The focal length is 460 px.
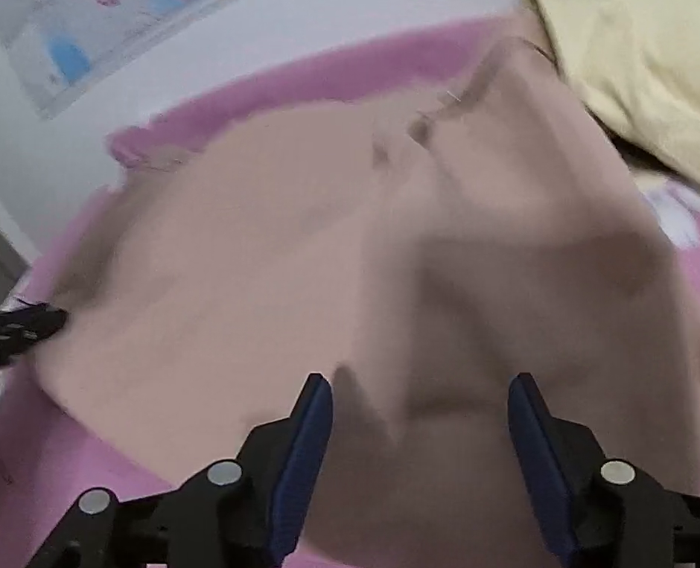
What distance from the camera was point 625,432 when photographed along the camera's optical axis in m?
0.118

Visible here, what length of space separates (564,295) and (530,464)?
8.1cm

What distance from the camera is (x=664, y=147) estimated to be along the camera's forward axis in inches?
6.49

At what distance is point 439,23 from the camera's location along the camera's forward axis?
1.186ft

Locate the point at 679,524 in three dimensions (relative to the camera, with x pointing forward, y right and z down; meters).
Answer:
(0.057, 0.056, 0.043)

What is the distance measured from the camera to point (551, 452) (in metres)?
0.080

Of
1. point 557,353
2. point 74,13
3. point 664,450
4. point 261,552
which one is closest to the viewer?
point 261,552

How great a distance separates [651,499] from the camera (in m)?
0.060

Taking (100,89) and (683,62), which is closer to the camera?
(683,62)

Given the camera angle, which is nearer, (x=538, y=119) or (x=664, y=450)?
(x=664, y=450)

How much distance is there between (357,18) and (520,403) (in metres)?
0.399

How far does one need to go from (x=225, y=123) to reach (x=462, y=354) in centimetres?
44.9

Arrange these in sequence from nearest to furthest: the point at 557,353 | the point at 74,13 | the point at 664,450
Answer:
the point at 664,450 → the point at 557,353 → the point at 74,13

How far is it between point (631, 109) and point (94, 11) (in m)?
0.615

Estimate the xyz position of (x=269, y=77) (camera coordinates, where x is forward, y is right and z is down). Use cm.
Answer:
(45.1, -9.2, -21.8)

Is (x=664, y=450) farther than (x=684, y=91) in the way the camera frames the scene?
No

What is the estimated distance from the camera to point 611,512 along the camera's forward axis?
0.207 ft

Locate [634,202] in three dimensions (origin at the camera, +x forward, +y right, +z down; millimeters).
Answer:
(144, 104, -31)

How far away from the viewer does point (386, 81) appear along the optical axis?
0.403 m

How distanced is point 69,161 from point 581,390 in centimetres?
87.0

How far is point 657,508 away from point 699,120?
17.5 centimetres

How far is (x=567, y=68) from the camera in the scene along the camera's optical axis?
17.0cm

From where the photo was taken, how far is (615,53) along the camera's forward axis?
162mm
